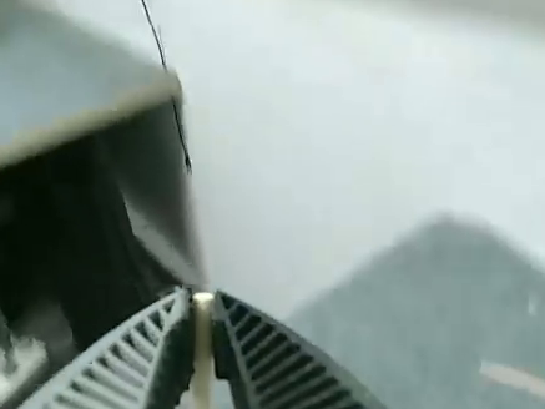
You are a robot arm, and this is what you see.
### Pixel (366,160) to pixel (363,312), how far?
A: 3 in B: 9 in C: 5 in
B

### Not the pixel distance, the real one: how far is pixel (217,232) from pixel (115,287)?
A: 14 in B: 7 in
A

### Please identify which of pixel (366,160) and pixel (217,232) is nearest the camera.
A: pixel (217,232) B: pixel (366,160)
B

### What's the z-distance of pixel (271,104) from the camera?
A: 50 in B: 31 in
B

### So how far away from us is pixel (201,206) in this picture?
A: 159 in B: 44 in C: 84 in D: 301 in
B

